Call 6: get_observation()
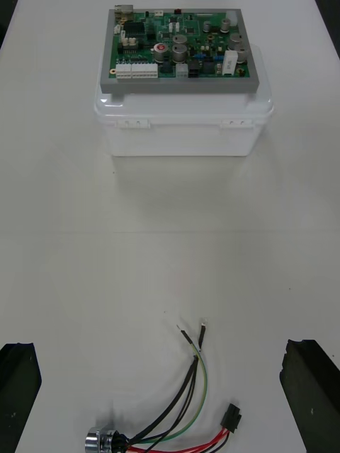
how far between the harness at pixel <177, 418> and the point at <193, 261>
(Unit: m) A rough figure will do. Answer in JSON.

{"value_m": 0.19}

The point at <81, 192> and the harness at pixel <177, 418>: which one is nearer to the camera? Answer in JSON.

{"value": "harness at pixel <177, 418>"}

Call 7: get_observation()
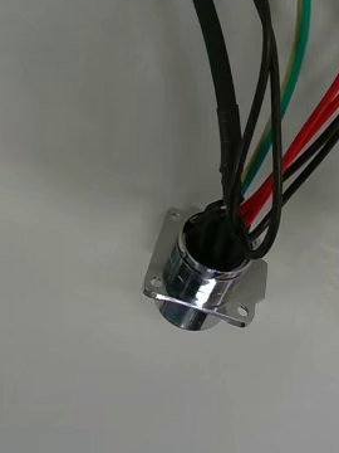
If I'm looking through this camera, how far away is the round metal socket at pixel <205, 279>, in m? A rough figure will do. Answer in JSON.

{"value_m": 0.14}

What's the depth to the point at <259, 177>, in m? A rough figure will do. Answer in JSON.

{"value_m": 0.15}

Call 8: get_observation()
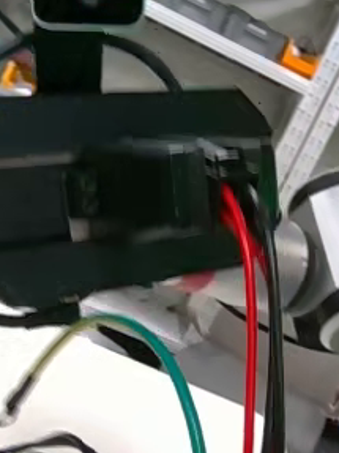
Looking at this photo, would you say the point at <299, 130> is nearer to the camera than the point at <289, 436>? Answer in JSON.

{"value": false}

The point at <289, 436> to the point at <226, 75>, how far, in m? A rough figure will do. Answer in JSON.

{"value_m": 1.64}

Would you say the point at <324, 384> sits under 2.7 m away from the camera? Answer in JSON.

{"value": true}

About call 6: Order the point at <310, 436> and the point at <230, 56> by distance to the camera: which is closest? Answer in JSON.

{"value": "point at <310, 436>"}

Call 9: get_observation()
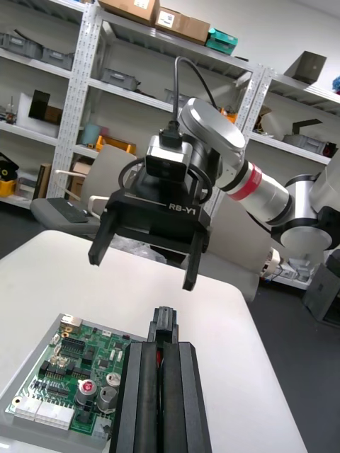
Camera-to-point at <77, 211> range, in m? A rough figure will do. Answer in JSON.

{"value_m": 1.84}

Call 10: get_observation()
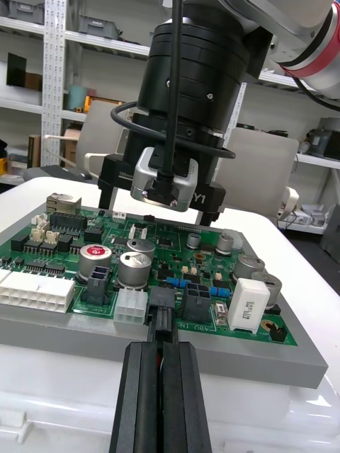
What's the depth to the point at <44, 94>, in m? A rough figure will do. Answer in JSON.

{"value_m": 2.16}

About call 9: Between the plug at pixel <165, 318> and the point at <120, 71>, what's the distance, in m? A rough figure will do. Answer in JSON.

{"value_m": 2.92}

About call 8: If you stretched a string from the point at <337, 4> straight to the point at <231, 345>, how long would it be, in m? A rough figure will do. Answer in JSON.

{"value_m": 1.57}

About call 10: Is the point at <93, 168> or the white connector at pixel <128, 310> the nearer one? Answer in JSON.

{"value": "white connector at pixel <128, 310>"}

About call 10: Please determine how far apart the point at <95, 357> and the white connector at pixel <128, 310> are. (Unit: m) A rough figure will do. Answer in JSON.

{"value_m": 0.03}

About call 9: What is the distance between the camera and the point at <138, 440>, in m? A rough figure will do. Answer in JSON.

{"value_m": 0.07}

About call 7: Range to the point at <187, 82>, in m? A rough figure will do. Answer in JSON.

{"value_m": 0.14}

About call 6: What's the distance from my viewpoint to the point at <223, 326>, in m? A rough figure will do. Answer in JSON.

{"value_m": 0.36}

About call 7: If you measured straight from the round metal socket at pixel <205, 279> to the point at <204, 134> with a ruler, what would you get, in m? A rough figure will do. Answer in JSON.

{"value_m": 0.04}

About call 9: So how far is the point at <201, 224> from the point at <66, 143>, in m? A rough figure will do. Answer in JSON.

{"value_m": 2.38}

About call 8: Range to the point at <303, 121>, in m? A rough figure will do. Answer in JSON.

{"value_m": 2.46}

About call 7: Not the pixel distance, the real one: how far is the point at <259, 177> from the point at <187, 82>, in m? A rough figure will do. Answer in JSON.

{"value_m": 0.04}

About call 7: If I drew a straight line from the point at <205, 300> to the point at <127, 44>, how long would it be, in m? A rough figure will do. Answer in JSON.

{"value_m": 0.08}

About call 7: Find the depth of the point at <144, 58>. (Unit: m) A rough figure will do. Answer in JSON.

{"value_m": 0.14}

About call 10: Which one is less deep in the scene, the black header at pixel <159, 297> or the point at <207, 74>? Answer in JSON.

{"value": "black header at pixel <159, 297>"}

